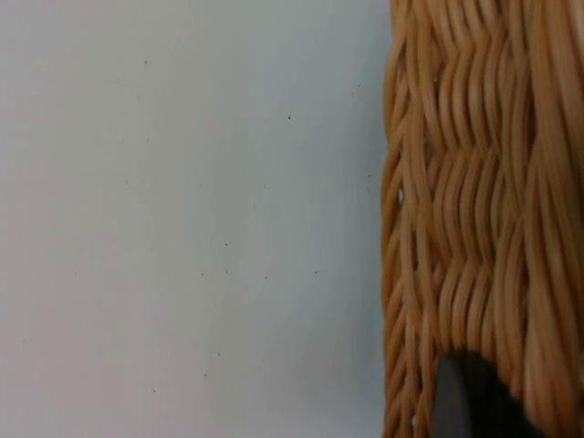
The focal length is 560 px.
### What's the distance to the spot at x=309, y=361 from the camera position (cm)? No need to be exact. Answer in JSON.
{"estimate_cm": 26}

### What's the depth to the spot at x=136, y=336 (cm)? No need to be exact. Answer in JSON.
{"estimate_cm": 22}

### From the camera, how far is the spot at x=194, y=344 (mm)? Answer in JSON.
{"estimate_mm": 236}

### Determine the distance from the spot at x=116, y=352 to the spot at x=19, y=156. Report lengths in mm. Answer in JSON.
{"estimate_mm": 80}

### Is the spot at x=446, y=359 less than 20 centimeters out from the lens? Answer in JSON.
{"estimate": true}

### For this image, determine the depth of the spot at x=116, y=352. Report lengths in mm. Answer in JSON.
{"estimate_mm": 215}

